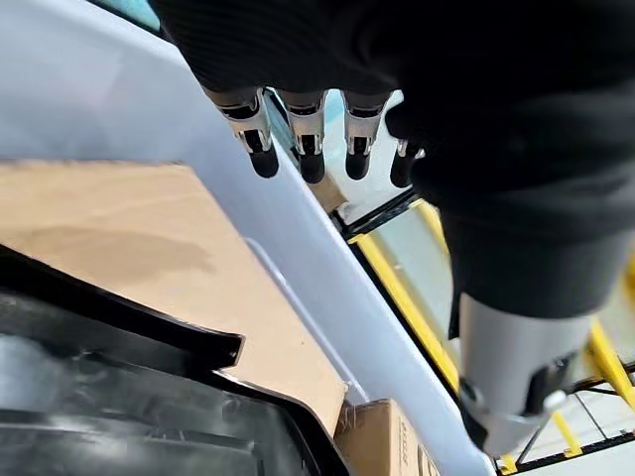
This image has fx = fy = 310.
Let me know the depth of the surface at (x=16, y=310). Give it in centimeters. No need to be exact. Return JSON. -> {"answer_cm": 10}
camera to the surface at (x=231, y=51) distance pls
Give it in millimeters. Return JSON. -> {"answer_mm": 73}
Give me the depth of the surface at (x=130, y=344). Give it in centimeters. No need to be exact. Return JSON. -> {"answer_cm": 12}
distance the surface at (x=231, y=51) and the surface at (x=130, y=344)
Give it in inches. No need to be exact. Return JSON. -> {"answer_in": 4}
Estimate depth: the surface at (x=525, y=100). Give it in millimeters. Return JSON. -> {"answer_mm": 44}
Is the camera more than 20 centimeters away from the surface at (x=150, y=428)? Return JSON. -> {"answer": false}
